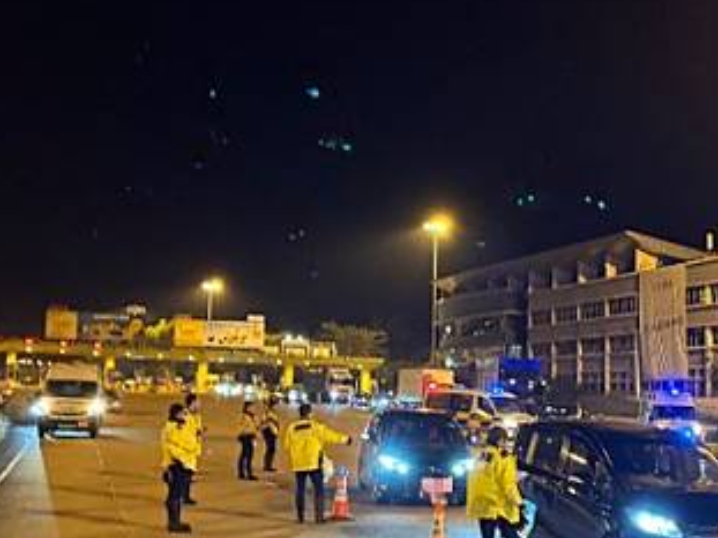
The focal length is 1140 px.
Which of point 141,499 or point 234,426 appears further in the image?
point 234,426

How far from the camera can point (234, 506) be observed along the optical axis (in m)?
18.2

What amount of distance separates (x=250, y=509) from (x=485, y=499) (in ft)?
26.2

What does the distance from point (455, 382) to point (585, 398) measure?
6920 millimetres

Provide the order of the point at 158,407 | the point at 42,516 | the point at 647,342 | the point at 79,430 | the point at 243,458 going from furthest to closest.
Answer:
1. the point at 647,342
2. the point at 158,407
3. the point at 79,430
4. the point at 243,458
5. the point at 42,516

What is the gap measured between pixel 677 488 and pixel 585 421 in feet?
5.96

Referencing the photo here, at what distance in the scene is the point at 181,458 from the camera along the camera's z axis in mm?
15153

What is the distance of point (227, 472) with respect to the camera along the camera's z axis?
24.9 meters

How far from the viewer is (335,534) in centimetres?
1481

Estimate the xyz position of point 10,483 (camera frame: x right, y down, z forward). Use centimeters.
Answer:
(-657, 411, 2243)

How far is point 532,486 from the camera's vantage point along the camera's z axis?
40.5 feet

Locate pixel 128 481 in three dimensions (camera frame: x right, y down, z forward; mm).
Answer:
(-4448, 4145, 22638)

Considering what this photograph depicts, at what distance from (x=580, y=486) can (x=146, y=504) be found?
30.4ft

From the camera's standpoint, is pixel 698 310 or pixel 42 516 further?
pixel 698 310

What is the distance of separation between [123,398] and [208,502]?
59.6 meters

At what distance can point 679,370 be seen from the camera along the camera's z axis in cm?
7061

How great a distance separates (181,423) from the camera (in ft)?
50.3

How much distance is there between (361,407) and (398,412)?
49.0 meters

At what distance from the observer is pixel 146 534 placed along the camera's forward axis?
1494cm

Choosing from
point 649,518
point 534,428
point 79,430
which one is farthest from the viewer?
point 79,430

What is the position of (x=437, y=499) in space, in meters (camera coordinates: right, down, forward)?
(0.83, 2.48, 12.12)

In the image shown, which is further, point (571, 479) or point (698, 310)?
point (698, 310)

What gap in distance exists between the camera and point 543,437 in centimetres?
1258
